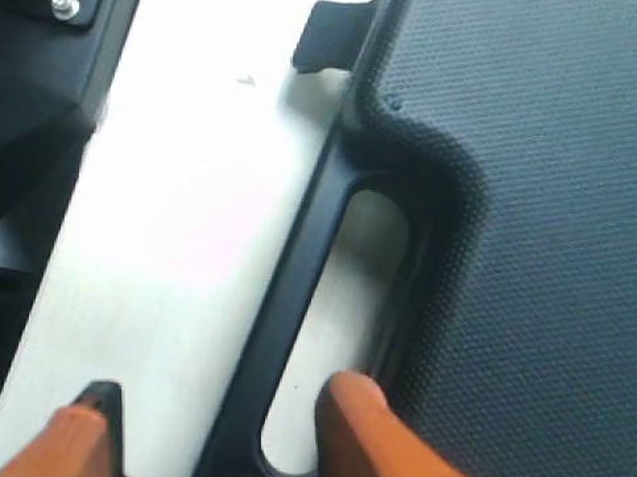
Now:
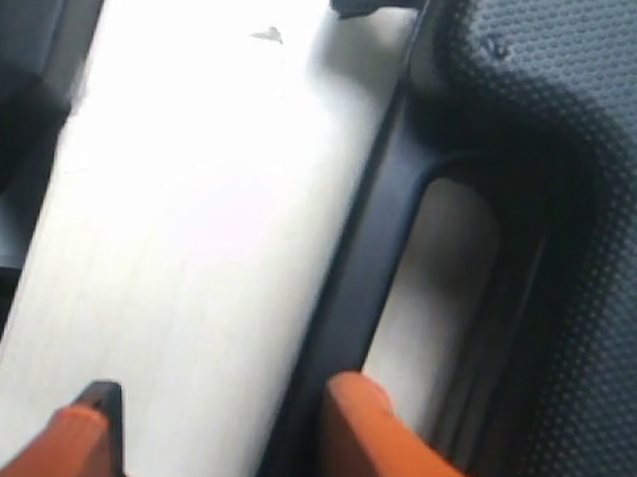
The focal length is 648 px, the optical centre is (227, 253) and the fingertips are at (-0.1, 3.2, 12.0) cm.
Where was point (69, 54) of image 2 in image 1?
[97, 88]
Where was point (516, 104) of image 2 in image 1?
[406, 140]
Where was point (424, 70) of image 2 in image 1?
[349, 115]
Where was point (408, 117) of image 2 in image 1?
[340, 146]
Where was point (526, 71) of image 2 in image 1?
[412, 119]
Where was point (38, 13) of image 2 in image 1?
[78, 58]
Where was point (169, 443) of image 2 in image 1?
[163, 379]
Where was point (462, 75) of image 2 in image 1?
[372, 120]
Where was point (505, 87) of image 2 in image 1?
[399, 129]
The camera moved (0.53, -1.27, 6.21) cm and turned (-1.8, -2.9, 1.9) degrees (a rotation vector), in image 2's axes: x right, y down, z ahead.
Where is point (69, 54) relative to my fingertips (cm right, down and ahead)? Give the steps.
In image 1: (97, 88)
Lens distortion: small
Without the rotation = (97, 88) rotated by (1.8, 2.9, -1.9) degrees = (124, 72)
Parallax in x = 124 - 69 = 55 px
Pixels from centre = 124 - 227 = -103 px
Depth = (focal length · move right - pixels from centre · move ahead) / parallax = (648 · 0.53 - (-103) · 6.21) / 55 = (343.44 - (-639.63)) / 55 = 983.07 / 55 = 17.9 cm
Right of the camera = (x - centre x) · depth / focal length = (69 - 227) · 17.9 / 648 = -4.4 cm
Down from the camera = (y - centre y) · depth / focal length = (54 - 253) · 17.9 / 648 = -5.5 cm
Offset = (right, down, depth) - fingertips = (-4.4, -5.5, 17.9) - (-0.1, 3.2, 12.0) = (-4.3, -8.7, 5.9) cm
Between the fingers? no
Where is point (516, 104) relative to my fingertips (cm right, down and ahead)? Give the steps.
In image 1: (406, 140)
Lens distortion: small
Without the rotation = (406, 140) rotated by (1.8, 2.9, -1.9) degrees = (439, 110)
Parallax in x = 439 - 516 = -77 px
Pixels from centre = 439 - 227 = 212 px
Depth = (focal length · move right - pixels from centre · move ahead) / parallax = (648 · 0.53 - 212 · 6.21) / (-77) = (343.44 - 1316.52) / (-77) = -973.08 / (-77) = 12.6 cm
Right of the camera = (x - centre x) · depth / focal length = (516 - 227) · 12.6 / 648 = 5.6 cm
Down from the camera = (y - centre y) · depth / focal length = (104 - 253) · 12.6 / 648 = -2.9 cm
Offset = (right, down, depth) - fingertips = (5.6, -2.9, 12.6) - (-0.1, 3.2, 12.0) = (5.7, -6.1, 0.6) cm
Between the fingers? no
